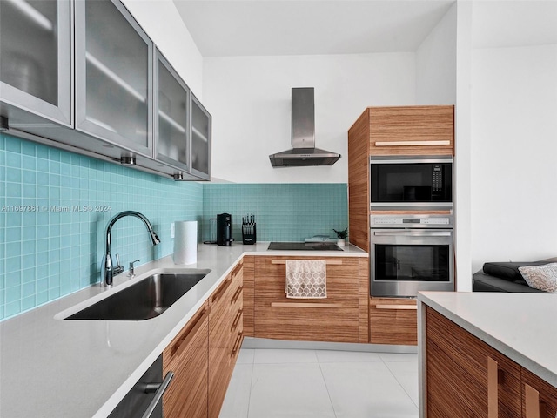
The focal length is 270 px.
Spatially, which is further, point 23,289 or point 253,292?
point 253,292

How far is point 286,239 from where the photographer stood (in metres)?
3.04

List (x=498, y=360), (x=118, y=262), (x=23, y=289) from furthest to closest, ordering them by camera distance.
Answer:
(x=118, y=262)
(x=23, y=289)
(x=498, y=360)

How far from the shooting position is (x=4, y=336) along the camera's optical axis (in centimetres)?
78

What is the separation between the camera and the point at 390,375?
2.07 m

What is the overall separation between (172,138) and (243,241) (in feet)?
4.91

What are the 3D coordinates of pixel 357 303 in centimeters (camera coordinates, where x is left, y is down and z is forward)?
(-69, 83, 238)

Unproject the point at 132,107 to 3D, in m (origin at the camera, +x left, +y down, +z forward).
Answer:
(0.60, -0.42, 1.11)

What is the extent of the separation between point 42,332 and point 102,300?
374mm

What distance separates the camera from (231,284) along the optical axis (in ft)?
6.07

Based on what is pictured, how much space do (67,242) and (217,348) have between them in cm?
87

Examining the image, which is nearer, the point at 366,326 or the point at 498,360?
the point at 498,360

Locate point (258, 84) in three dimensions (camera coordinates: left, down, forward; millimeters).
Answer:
(229, -1396, 3035)

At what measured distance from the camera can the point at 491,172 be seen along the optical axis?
9.59ft

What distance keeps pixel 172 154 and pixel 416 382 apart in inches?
90.3

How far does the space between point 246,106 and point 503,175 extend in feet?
9.46

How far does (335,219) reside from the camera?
9.87 ft

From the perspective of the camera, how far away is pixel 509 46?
9.57 ft

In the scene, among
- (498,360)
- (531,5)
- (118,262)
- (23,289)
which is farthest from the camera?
(531,5)

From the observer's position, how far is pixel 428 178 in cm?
230

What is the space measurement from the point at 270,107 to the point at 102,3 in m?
2.23

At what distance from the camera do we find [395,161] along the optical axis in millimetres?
2303
